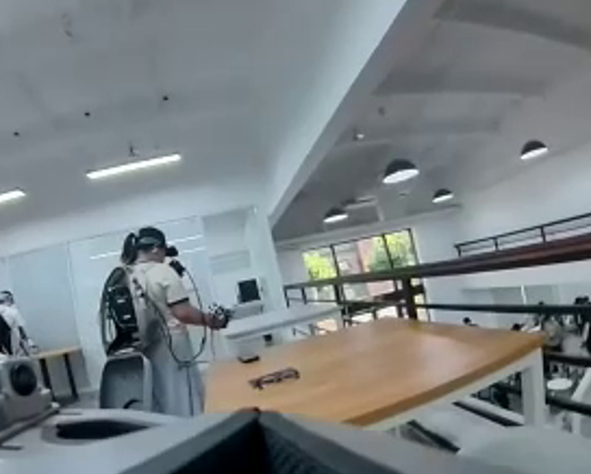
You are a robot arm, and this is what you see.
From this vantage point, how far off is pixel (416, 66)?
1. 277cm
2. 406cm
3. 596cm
2. 406cm
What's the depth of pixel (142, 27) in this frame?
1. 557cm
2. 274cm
2. 274cm
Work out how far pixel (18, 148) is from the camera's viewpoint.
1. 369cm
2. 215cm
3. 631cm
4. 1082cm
1. 369cm
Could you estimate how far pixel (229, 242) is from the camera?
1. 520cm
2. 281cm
1. 520cm
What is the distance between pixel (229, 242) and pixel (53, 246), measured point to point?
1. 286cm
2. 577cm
1. 286cm
